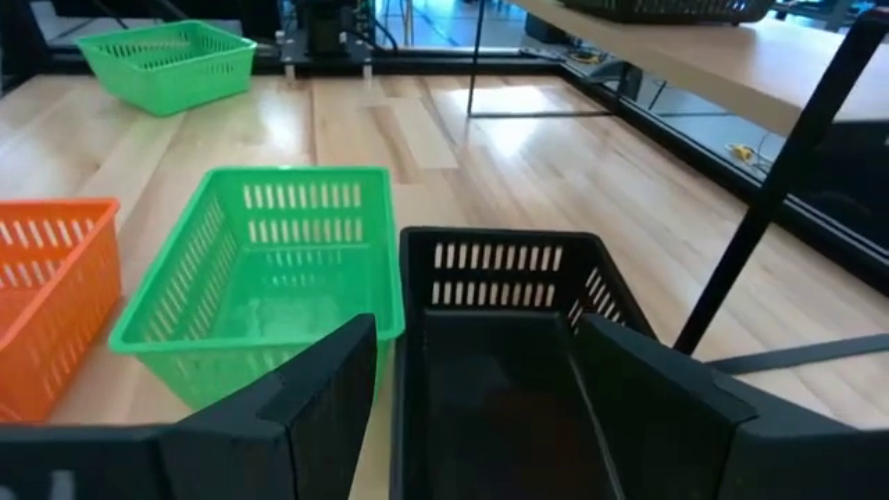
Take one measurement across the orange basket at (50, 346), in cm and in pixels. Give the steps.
True size ≈ 10.1 cm
Edges: (60, 200), (60, 395)
Size in pixels = 395 - 200 = 195 px
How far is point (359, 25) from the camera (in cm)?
65.5
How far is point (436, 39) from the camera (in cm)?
274.8
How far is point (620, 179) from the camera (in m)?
0.450
